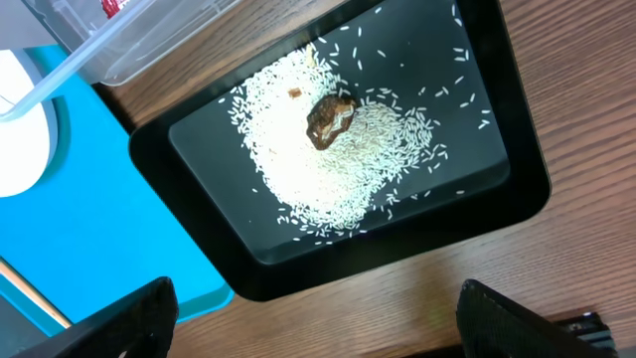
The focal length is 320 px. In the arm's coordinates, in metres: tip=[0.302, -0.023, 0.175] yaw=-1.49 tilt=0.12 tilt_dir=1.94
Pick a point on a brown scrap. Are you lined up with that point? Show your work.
Brown scrap: pixel (330, 117)
Where the gripper would land: (341, 126)
Gap right in the picture ≈ -0.008 m
Gap up in the picture ≈ 0.009 m
Picture right, in the arm's axes = (cos(yaw), sin(yaw)) = (cos(-1.49), sin(-1.49)) = (0.081, -0.997)
Picture up, in the arm's axes = (-sin(yaw), cos(yaw)) = (0.997, 0.081)
Move = gap right × picture right + gap up × picture up = -0.008 × (0.081, -0.997) + 0.009 × (0.997, 0.081) = (0.008, 0.009) m
Goal = tip + move = (0.302, -0.023) + (0.008, 0.009) = (0.310, -0.014) m
Distance to move = √(0.008² + 0.009²) = 0.012 m
Lined up (within 0.02 m)? 0.012 < 0.02, so yes
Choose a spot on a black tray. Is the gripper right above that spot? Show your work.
Black tray: pixel (517, 194)
Where the gripper would land: (341, 126)
Gap right in the picture ≈ 0.138 m
Gap up in the picture ≈ -0.047 m
Picture right, in the arm's axes = (cos(yaw), sin(yaw)) = (cos(-1.49), sin(-1.49)) = (0.081, -0.997)
Picture up, in the arm's axes = (-sin(yaw), cos(yaw)) = (0.997, 0.081)
Move = gap right × picture right + gap up × picture up = 0.138 × (0.081, -0.997) + (-0.047) × (0.997, 0.081) = (-0.036, -0.141) m
Goal = tip + move = (0.302, -0.023) + (-0.036, -0.141) = (0.266, -0.164) m
Distance to move = √((-0.036)² + (-0.141)²) = 0.146 m
Lined up (within 0.02 m)? 0.146 ≥ 0.02, so no
